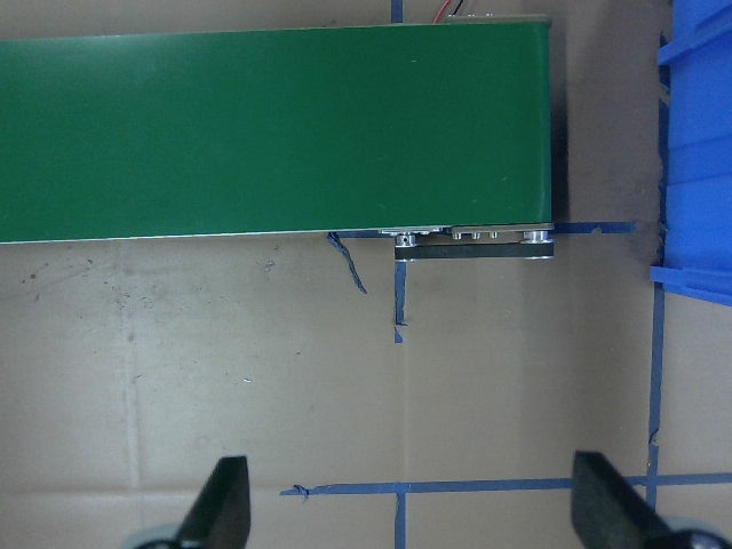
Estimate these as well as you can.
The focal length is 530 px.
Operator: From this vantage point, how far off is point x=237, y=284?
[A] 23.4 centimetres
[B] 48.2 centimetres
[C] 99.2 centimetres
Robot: B
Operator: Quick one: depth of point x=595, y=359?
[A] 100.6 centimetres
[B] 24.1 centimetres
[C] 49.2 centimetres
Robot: C
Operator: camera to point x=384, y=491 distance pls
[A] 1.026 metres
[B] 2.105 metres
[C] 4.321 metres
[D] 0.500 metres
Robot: D
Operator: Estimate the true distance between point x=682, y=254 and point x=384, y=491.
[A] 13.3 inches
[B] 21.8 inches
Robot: A
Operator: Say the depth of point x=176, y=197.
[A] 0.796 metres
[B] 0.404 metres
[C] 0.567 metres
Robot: B
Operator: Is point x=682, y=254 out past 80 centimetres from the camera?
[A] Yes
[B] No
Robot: B
